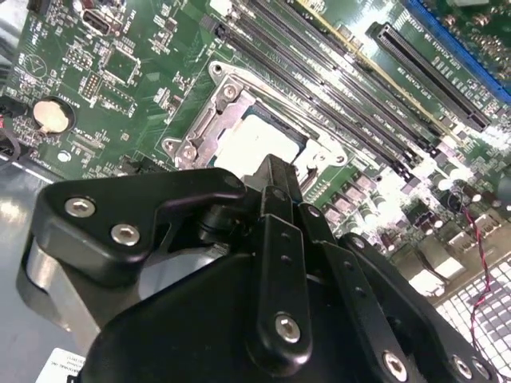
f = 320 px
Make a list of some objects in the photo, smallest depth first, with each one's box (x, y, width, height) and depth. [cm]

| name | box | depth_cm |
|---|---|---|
| black RAM slot | [216, 25, 178, 139] | 16.0 |
| blue expansion slot | [403, 0, 108, 105] | 16.3 |
| black RAM slot | [370, 23, 121, 109] | 16.6 |
| black RAM slot | [250, 0, 180, 148] | 16.9 |
| green motherboard | [3, 0, 508, 242] | 19.3 |
| black RAM slot | [237, 17, 181, 147] | 19.8 |

